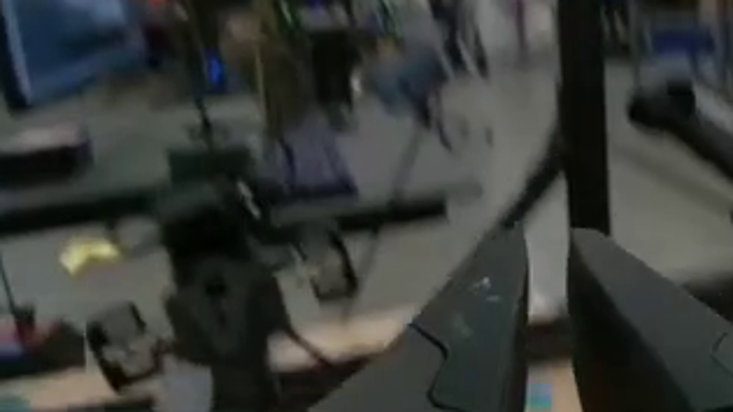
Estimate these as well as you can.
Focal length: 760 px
- Estimate depth: pixel 706,24. (Unit: centimeters) Format: JSON
- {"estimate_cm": 332.1}
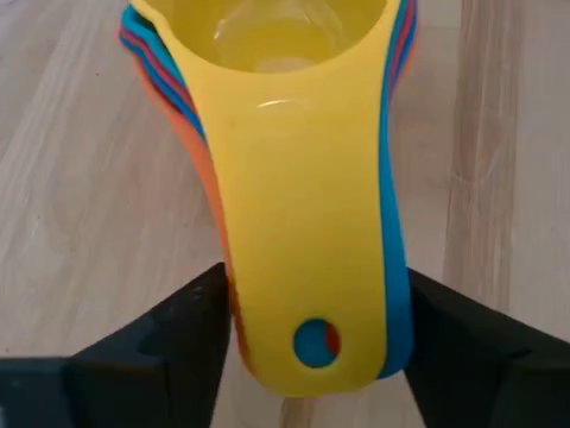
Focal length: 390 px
- Estimate depth: pixel 191,123. (Unit: centimeters) Format: JSON
- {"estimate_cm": 8.9}
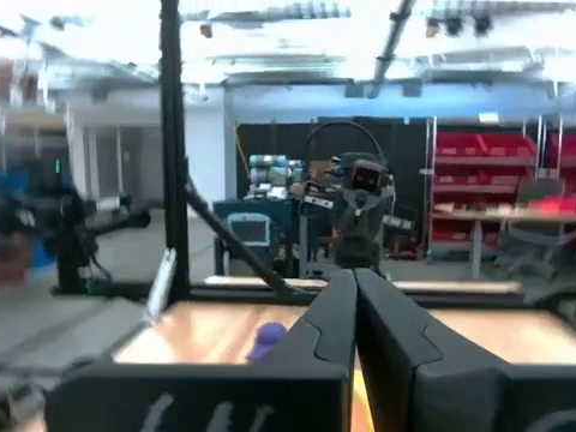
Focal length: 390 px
- Estimate depth: pixel 401,408. (Unit: centimeters) Format: JSON
- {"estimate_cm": 6.4}
